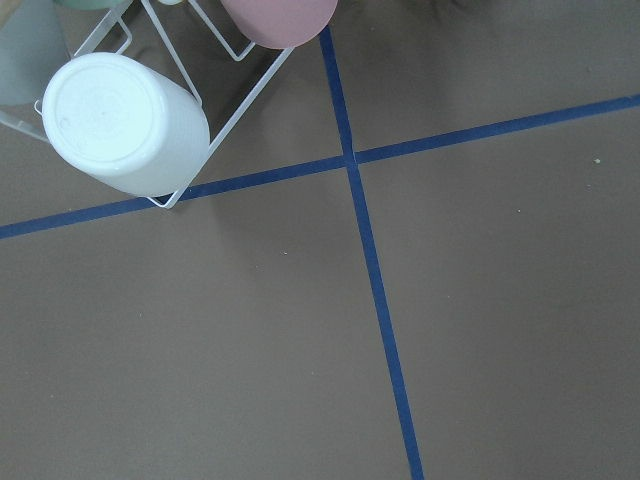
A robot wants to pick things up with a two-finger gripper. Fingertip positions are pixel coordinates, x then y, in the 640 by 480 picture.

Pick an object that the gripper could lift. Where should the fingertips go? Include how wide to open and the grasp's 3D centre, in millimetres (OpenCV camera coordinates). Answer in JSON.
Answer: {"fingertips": [[93, 197], [174, 61]], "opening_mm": 83, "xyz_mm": [-98, -59, 243]}

